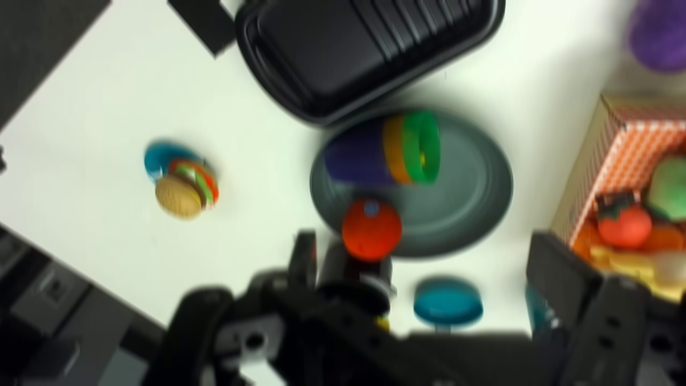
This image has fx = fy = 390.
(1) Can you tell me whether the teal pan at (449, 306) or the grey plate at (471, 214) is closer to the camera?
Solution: The grey plate
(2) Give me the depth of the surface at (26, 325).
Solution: 2.093 meters
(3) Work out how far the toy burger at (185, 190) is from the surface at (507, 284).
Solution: 0.516 meters
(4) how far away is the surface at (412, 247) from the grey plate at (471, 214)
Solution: 0.100 meters
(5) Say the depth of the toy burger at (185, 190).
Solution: 0.519 meters
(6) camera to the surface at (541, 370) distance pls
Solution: 0.085 meters
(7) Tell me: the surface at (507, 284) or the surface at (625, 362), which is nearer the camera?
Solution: The surface at (625, 362)
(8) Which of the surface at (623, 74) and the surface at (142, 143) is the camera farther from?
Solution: The surface at (142, 143)
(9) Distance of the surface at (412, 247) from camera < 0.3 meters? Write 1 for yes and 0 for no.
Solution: 0
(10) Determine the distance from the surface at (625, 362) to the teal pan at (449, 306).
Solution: 0.629 meters
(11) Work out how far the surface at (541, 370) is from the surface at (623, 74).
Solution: 0.427 meters
